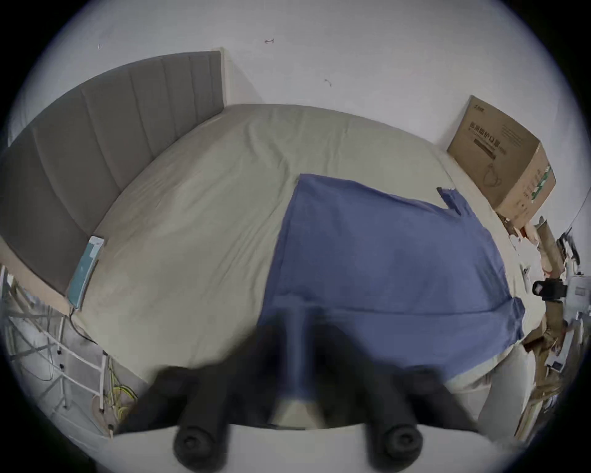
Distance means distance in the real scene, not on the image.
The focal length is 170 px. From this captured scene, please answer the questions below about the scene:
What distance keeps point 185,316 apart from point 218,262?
3.55 inches

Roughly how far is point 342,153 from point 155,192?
50.6cm

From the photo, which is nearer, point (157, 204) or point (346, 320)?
point (346, 320)

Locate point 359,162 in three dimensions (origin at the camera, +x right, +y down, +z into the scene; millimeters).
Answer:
(180, -210, 441)

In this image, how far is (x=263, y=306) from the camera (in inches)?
8.15

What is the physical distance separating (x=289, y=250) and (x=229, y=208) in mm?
137

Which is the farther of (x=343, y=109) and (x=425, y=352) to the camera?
(x=343, y=109)

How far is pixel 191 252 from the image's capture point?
0.242m

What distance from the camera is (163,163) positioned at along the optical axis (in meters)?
0.389

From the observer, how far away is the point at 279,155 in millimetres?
419

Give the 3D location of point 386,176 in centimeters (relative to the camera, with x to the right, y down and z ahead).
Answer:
(24.6, -16.6, 41.8)

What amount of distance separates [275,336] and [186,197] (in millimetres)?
344

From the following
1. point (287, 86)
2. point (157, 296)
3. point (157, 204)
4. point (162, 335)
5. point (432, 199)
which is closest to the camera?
point (162, 335)

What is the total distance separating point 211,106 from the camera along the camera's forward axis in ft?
2.094

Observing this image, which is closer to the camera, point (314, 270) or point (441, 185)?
point (314, 270)

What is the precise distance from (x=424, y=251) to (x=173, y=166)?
638 mm

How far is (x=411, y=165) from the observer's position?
49.7 centimetres

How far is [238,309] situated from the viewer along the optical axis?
0.663 feet

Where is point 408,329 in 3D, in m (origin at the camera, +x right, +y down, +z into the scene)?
(0.160, 0.131, 0.192)

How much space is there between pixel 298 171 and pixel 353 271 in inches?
9.96

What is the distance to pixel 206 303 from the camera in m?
0.201

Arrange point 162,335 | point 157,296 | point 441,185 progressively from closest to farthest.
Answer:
point 162,335 → point 157,296 → point 441,185

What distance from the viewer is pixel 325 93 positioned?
2.418 feet
